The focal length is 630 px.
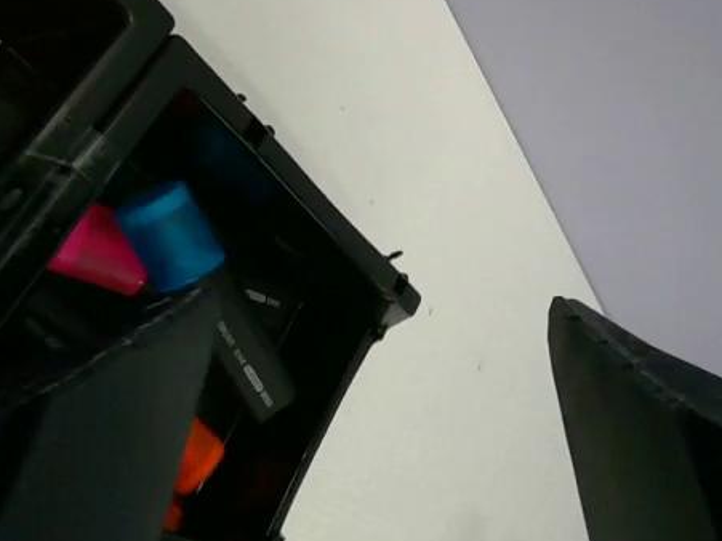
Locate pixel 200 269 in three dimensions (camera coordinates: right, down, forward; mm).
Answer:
(-54, -1, 219)

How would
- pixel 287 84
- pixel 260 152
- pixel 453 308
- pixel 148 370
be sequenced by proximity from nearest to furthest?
1. pixel 148 370
2. pixel 260 152
3. pixel 287 84
4. pixel 453 308

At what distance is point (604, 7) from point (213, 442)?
279mm

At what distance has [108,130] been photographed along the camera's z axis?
152mm

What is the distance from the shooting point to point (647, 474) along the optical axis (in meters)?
0.089

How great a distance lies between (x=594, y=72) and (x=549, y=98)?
0.040 m

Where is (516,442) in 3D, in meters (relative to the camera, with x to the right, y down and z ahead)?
(0.127, 0.140, 0.511)

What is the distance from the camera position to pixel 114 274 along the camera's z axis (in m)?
0.219

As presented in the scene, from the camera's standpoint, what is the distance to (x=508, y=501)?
51.3 centimetres

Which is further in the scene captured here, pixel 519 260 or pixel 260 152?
pixel 519 260

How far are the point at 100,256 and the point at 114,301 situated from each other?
0.105 ft

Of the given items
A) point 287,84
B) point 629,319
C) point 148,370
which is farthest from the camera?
point 629,319

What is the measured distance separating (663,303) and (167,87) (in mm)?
505

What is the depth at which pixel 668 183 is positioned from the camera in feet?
1.325

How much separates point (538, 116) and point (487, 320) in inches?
5.81

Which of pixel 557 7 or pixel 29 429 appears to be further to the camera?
pixel 557 7

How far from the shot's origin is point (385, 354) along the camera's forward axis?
0.368 meters

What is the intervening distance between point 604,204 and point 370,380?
0.230 m

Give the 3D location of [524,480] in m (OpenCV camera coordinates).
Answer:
(0.139, 0.178, 0.532)

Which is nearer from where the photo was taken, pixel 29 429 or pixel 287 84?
pixel 29 429

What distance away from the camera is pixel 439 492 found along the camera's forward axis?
0.434 meters

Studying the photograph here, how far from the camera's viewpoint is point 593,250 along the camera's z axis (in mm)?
524

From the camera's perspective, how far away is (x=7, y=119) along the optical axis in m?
0.205
